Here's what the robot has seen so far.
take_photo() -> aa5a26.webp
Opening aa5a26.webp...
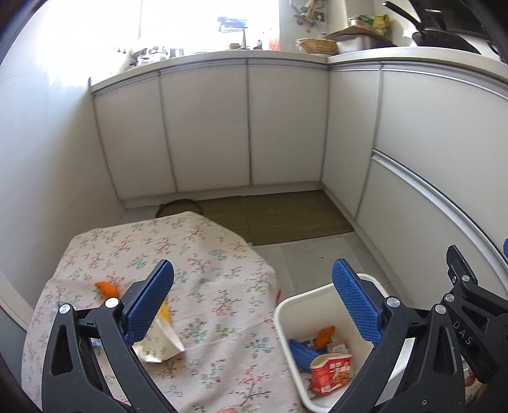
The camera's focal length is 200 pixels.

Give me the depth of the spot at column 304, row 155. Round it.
0.98 metres
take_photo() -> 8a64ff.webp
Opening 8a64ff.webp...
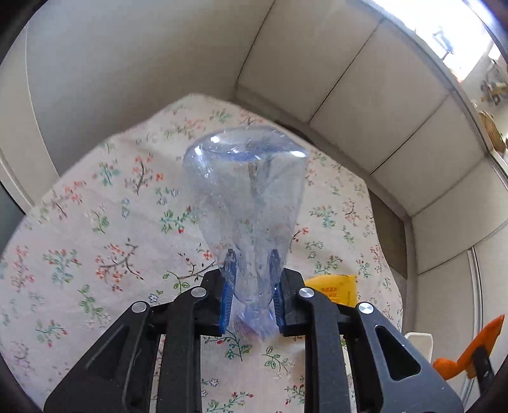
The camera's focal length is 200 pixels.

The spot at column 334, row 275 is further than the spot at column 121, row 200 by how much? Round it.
0.05 metres
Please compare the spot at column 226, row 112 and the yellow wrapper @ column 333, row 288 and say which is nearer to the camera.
the yellow wrapper @ column 333, row 288
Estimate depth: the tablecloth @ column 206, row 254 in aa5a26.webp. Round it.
0.42 metres
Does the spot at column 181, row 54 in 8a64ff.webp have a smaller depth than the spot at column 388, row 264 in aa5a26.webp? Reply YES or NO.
YES
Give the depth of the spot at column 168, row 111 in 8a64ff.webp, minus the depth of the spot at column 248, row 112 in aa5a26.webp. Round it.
-0.54 metres
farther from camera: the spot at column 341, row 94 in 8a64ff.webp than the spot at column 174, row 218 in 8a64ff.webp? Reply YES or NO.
YES
